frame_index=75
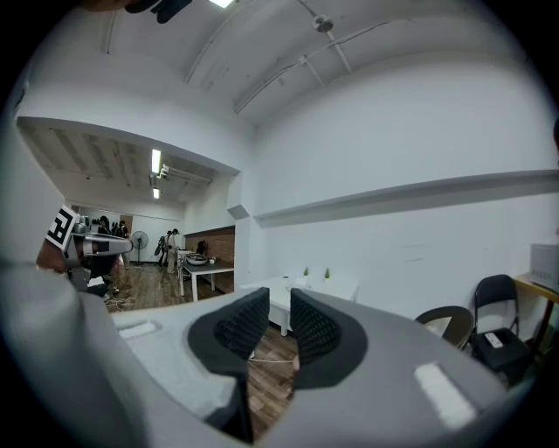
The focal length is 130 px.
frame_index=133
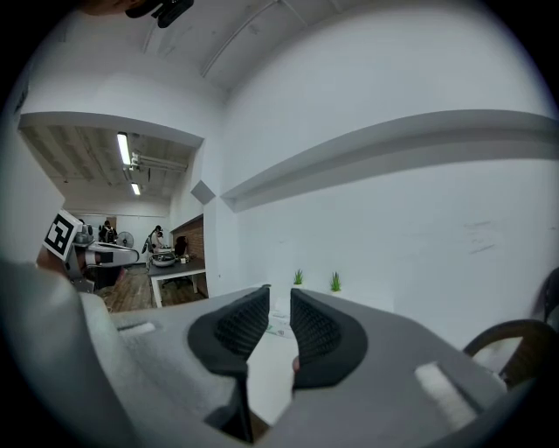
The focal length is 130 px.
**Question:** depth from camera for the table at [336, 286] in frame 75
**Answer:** around 0.98 metres

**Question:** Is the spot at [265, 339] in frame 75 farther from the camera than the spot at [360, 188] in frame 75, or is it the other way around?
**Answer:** the spot at [265, 339] in frame 75

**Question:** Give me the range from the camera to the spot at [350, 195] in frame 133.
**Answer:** around 0.60 metres

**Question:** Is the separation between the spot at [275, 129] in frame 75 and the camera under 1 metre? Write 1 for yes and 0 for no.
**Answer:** 0

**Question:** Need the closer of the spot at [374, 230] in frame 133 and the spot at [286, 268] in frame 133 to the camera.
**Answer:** the spot at [374, 230] in frame 133

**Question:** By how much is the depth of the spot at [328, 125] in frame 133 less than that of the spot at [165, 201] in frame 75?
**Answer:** 4.70 metres

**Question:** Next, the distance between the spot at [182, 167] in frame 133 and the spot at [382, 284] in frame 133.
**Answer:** around 4.13 metres

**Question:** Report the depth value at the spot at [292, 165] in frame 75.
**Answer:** around 1.41 metres

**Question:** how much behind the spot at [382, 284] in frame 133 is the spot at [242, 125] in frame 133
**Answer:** around 0.52 metres

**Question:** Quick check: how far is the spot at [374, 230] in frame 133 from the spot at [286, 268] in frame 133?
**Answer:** around 0.57 metres

